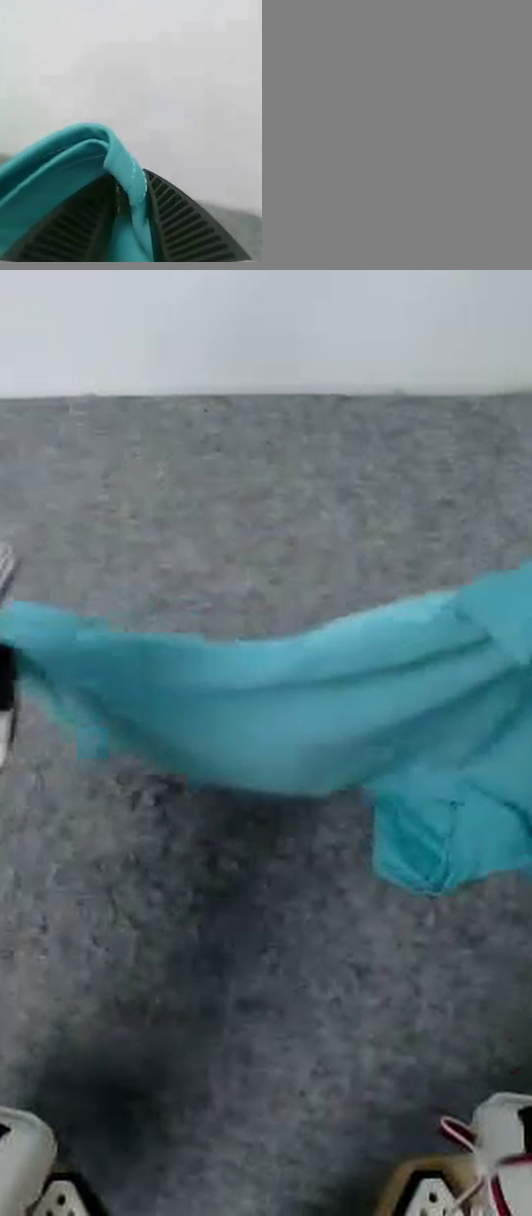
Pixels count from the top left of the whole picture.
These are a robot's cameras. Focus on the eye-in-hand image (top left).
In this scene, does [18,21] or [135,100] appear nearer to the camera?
[18,21]

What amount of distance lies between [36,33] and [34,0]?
0.050m

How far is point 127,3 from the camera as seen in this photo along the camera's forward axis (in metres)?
0.475

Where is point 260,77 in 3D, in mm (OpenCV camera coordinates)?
(238, -98, 549)

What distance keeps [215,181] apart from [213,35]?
12.93 inches

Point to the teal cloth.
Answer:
[33, 181]

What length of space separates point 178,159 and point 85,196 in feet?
1.793

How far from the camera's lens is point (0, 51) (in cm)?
50.9

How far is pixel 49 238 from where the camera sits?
9.0cm

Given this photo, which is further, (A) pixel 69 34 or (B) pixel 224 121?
(B) pixel 224 121

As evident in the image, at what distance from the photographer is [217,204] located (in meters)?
0.694

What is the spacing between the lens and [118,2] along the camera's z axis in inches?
18.68

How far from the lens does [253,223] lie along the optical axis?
0.678m

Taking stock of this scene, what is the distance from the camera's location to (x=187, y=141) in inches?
24.39

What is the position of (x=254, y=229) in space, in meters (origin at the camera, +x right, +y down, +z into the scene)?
(0.268, 0.215, 0.663)

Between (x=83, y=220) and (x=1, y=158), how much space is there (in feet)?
1.732

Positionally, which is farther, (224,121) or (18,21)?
(224,121)

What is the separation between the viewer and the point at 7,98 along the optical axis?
552mm
